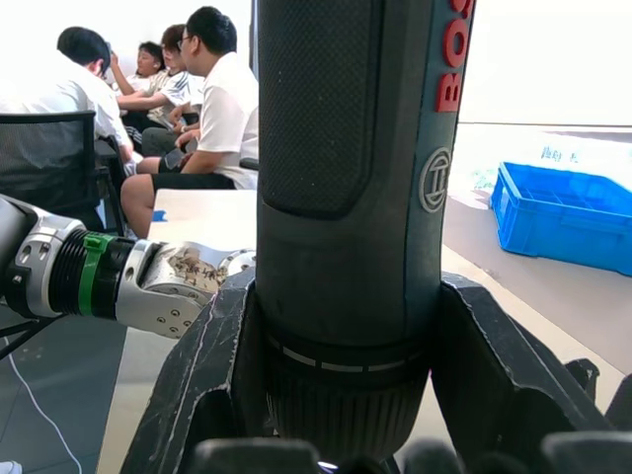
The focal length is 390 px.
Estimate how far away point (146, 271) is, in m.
0.264
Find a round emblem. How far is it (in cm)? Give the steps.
Position in the image: (433, 180)
Endpoints: (429, 212), (438, 149)
Size in the image = sqrt((438 - 429)^2 + (212 - 149)^2) = 64 px
Physical size: about 1.1 cm
Depth = focal length * physical size / size in the image = 390 * 1.1 / 64 = 6.7 cm
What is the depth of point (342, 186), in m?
0.061
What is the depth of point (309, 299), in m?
0.069
